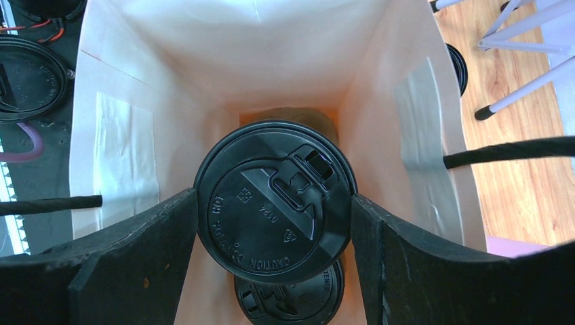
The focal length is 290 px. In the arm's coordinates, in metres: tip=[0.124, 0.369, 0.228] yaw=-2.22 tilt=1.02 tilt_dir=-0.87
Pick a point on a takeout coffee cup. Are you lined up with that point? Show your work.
Takeout coffee cup: at (271, 204)
Spot straight below the gripper: (272, 195)
Gap right in the image ≈ -0.002 m
Gap up in the image ≈ -0.004 m
Image right, in the arm's axes = (cos(yaw), sin(yaw)) = (cos(-2.22), sin(-2.22)) = (-0.605, -0.797)
Image up, in the arm's axes = (-sin(yaw), cos(yaw)) = (0.797, -0.605)
Move = gap right · image right + gap up · image up = -0.002 · (-0.605, -0.797) + (-0.004) · (0.797, -0.605) = (-0.002, 0.004) m
New position = tip + move = (0.124, 0.369) + (-0.002, 0.004) = (0.122, 0.373) m
Length of the move = √((-0.002)² + 0.004²) = 0.004 m
Lined up (within 0.02 m)? 0.004 < 0.02, so yes
